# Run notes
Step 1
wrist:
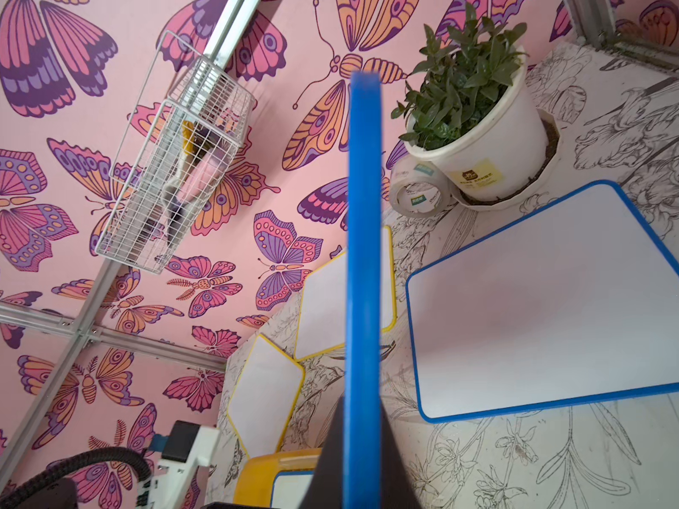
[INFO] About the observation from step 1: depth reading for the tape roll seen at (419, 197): 52.3 cm
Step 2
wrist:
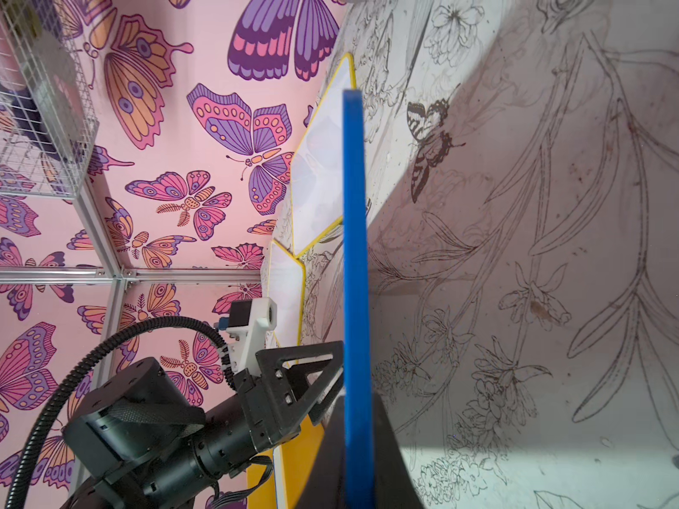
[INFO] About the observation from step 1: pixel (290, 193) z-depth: 60.7 cm
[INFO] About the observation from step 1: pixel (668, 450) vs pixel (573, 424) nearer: pixel (668, 450)
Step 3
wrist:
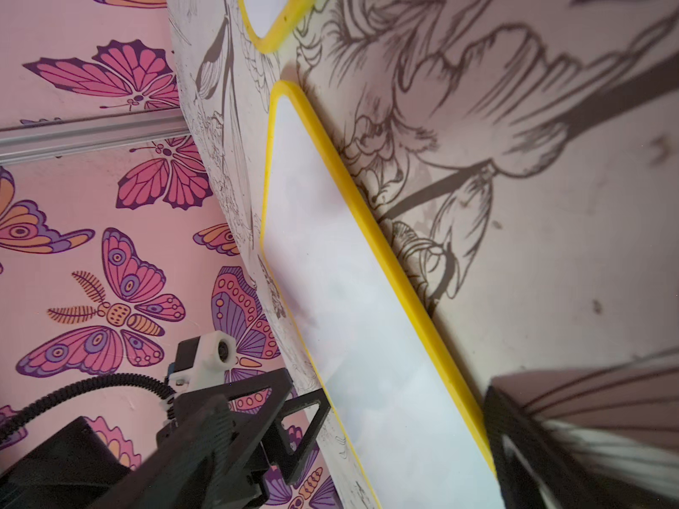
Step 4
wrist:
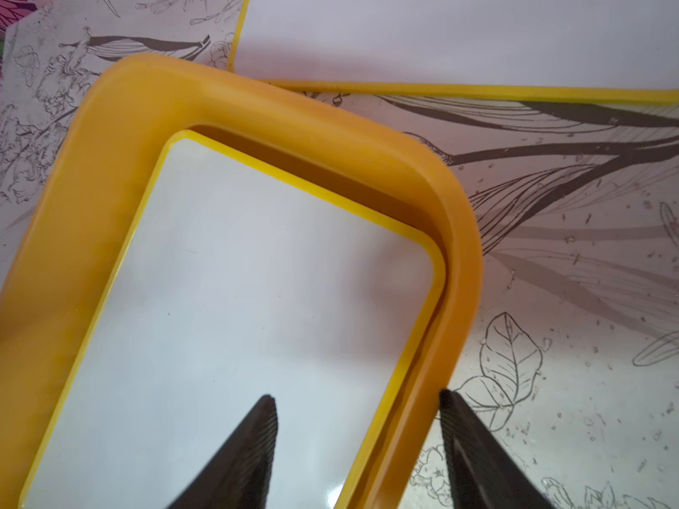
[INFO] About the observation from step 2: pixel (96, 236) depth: 68.9 cm
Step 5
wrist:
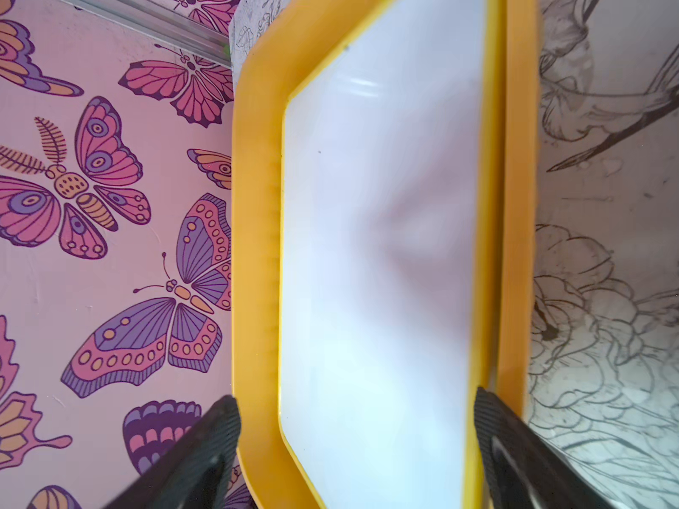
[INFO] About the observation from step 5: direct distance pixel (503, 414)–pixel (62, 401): 48.6 cm
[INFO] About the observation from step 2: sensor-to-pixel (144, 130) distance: 53.7 cm
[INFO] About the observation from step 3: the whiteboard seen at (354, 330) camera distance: 17.3 cm
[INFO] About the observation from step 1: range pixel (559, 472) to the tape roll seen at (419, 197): 39.7 cm
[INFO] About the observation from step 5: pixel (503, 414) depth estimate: 7.9 cm
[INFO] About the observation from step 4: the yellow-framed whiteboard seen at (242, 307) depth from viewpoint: 16.3 cm
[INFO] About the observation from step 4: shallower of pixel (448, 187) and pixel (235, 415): pixel (448, 187)
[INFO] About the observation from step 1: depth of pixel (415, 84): 47.8 cm
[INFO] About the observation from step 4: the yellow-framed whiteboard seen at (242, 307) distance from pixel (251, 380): 3.7 cm
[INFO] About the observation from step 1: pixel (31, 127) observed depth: 49.5 cm
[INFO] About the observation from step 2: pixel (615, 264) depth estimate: 12.5 cm
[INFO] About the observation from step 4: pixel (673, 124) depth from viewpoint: 12.8 cm
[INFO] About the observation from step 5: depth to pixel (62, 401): 36.5 cm
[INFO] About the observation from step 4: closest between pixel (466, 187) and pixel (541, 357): pixel (541, 357)
